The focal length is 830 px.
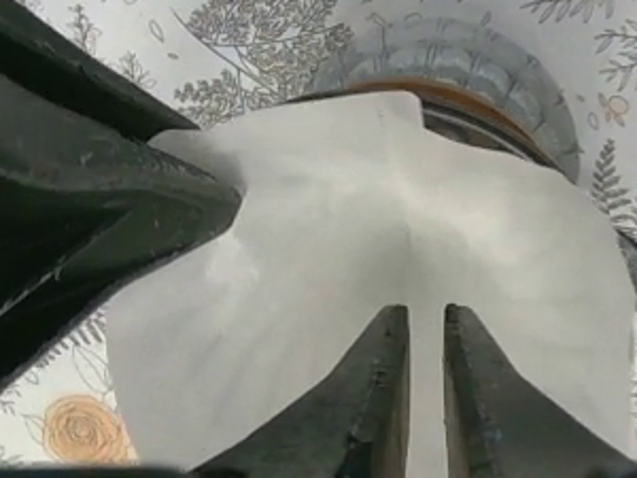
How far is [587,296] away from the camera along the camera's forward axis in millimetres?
160

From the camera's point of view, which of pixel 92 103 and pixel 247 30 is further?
pixel 247 30

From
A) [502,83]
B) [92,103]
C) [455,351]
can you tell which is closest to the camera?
[455,351]

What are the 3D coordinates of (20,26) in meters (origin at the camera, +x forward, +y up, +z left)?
(0.132, 0.032, 0.045)

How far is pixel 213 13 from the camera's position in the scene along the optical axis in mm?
328

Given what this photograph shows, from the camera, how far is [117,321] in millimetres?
186

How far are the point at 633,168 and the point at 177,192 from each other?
22.2 cm

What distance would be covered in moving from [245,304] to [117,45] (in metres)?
0.18

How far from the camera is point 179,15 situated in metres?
0.33

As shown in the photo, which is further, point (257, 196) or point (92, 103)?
point (257, 196)

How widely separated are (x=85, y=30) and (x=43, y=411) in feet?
0.57

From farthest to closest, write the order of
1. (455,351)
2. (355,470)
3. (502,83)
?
(502,83), (455,351), (355,470)

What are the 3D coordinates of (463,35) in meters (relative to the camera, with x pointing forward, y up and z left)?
(0.312, 0.078, -0.056)

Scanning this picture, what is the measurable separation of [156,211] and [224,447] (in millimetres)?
69

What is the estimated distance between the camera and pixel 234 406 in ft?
0.65

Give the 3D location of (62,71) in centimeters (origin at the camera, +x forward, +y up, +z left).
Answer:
(13.9, 2.7, 4.0)

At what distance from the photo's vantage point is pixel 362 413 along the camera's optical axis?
94 mm

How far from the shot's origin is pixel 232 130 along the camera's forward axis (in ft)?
0.52

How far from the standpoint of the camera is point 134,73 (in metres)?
0.34

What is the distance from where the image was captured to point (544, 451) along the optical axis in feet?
0.26

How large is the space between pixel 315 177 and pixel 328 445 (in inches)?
3.61

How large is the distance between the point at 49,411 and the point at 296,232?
257 millimetres

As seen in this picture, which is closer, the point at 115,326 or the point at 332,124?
the point at 332,124
